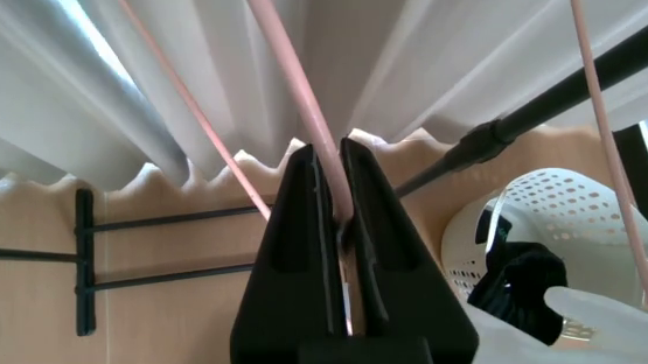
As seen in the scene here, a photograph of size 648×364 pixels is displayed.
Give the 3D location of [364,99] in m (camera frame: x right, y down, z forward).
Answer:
(0.084, -0.172, 0.800)

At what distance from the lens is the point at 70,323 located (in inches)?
39.70

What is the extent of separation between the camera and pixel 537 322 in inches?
32.20

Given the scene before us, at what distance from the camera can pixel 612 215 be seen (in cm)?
98.1

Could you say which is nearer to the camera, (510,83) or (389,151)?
(510,83)

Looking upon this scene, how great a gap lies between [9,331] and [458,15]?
130.8 cm

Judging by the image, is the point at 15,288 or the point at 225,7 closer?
the point at 225,7

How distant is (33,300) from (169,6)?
0.983m

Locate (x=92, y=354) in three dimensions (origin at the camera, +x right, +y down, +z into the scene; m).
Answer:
(-0.621, 0.464, 0.999)

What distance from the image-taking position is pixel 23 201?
42.11 inches

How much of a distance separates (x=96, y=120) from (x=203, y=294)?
0.555 m

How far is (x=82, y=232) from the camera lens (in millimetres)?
1042

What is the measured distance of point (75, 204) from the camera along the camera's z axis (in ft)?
3.526

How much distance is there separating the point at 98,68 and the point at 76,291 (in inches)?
29.83

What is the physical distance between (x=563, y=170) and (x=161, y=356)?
3.726 ft

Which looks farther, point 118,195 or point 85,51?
point 118,195

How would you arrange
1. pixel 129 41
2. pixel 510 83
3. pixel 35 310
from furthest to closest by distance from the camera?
pixel 35 310, pixel 510 83, pixel 129 41

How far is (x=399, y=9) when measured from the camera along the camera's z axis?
0.508 meters

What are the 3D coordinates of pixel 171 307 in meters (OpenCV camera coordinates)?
(-0.428, 0.351, 1.053)

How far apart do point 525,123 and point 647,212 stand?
1.293 m

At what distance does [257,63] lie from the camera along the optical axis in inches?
22.73

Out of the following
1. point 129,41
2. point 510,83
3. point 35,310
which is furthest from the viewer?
point 35,310

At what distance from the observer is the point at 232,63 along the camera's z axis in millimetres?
603
